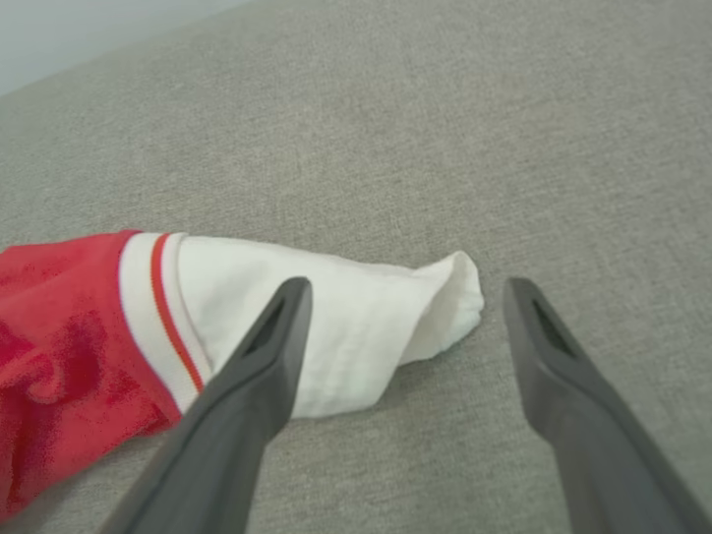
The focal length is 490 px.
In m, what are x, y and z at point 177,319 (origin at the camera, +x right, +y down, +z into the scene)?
(-0.057, 0.017, 0.160)

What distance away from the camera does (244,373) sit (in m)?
0.083

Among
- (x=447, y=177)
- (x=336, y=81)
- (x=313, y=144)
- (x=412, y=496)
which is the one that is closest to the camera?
(x=412, y=496)

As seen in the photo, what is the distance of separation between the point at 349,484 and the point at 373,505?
0.035 feet

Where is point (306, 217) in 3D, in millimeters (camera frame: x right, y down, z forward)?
(-22, -23, 220)

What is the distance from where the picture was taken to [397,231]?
20.2cm

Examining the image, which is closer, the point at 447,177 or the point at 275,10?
the point at 447,177

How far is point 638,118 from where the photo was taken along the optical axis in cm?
19.7

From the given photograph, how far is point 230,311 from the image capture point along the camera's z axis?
0.530 ft

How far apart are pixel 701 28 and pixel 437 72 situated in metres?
0.132

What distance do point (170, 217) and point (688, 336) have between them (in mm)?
230

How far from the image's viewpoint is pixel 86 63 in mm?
412

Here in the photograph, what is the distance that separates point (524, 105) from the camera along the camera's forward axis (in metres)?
0.219

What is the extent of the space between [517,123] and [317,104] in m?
0.108

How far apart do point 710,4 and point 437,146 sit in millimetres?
163

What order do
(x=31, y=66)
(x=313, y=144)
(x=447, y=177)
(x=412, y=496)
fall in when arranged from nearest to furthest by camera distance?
(x=412, y=496) < (x=447, y=177) < (x=313, y=144) < (x=31, y=66)

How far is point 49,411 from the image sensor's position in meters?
0.179

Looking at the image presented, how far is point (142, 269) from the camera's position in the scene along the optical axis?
0.159m

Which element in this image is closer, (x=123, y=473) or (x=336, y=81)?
(x=123, y=473)

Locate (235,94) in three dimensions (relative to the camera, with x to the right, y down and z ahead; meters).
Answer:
(-0.071, -0.103, 0.292)

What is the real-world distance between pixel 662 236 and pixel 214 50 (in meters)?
0.305

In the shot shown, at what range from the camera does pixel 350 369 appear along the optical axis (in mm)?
155

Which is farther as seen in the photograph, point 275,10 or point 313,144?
point 275,10
